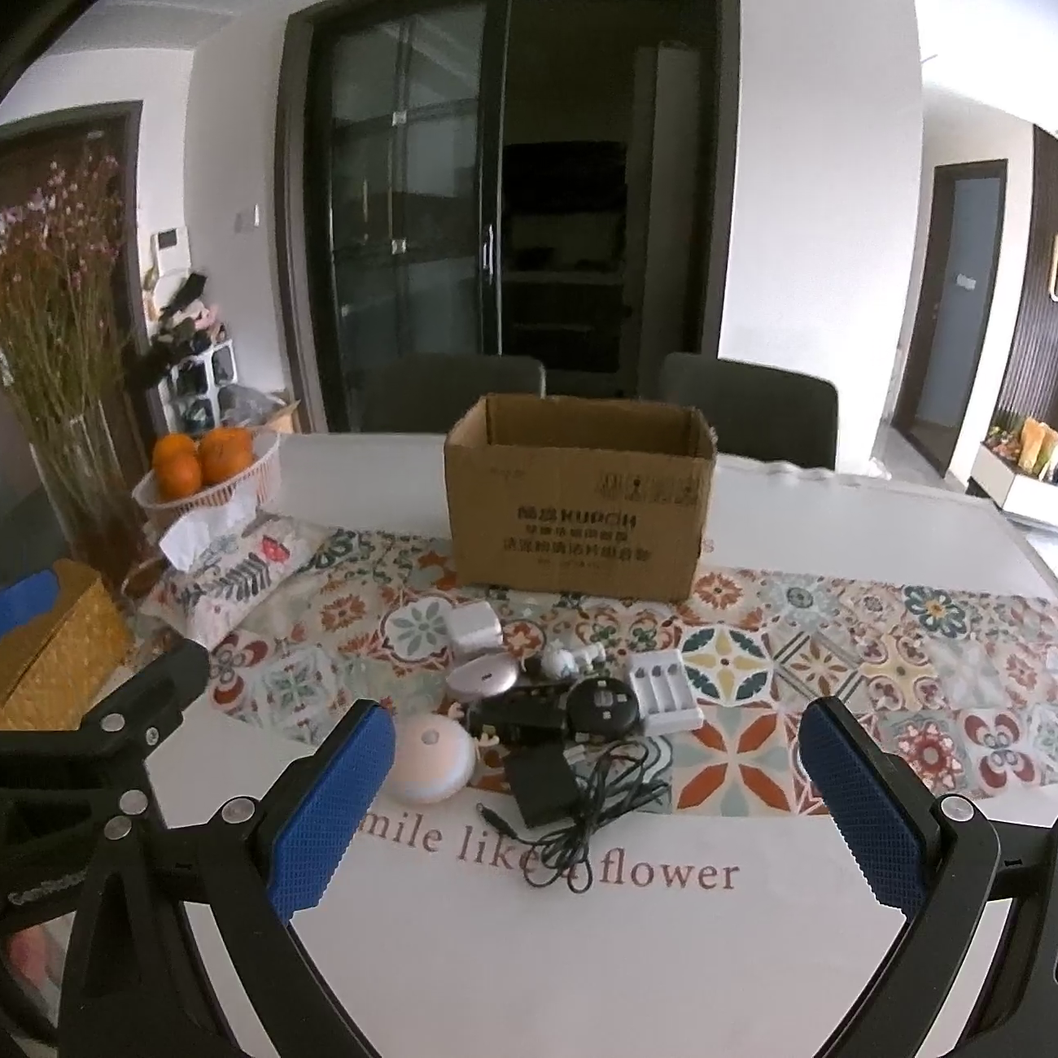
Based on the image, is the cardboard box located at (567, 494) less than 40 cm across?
yes

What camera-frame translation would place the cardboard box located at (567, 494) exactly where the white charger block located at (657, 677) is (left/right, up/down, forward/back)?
right 7.5 cm, down 15.1 cm, back 0.8 cm

